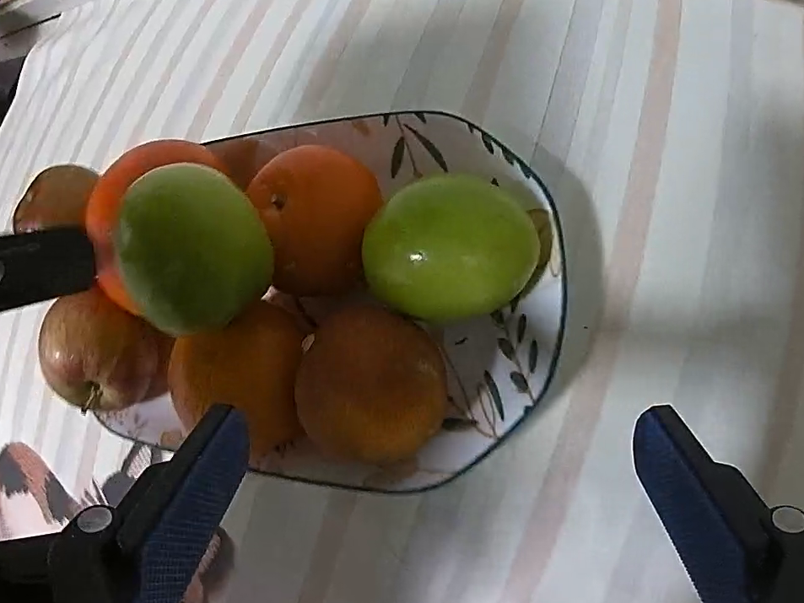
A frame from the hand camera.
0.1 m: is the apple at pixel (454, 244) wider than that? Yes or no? No.
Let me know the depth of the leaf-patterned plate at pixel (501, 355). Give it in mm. 195 mm from the camera.
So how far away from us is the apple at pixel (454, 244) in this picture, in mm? 169 mm from the camera.
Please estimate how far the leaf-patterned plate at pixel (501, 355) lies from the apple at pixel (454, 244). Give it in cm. Somewhere around 5.2 cm.
